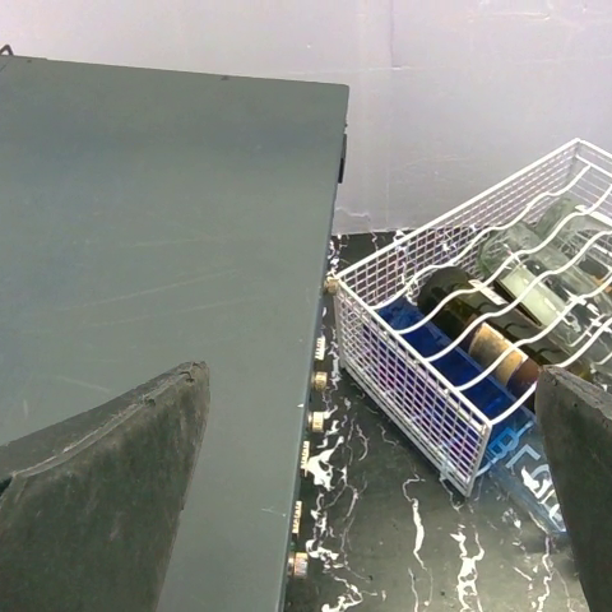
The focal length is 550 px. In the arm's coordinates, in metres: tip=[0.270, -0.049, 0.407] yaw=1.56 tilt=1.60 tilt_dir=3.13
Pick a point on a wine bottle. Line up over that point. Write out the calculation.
Wine bottle: pixel (506, 328)
Spot straight below the gripper: (370, 516)
Offset right in the image ~ 0.135 m
Offset up in the image ~ 0.273 m
Image right, in the arm's axes = (cos(yaw), sin(yaw)) = (cos(1.56), sin(1.56)) = (0.011, 1.000)
Image up, in the arm's axes = (-sin(yaw), cos(yaw)) = (-1.000, 0.011)
Move = offset right * image right + offset up * image up = 0.135 * (0.011, 1.000) + 0.273 * (-1.000, 0.011) = (-0.272, 0.138) m
Target = tip + move = (0.270, -0.049) + (-0.272, 0.138) = (-0.002, 0.089) m
Length of the move = sqrt((-0.272)**2 + 0.138**2) = 0.305 m
Lined up before moving (within 0.02 m)? 0.305 >= 0.02, so no
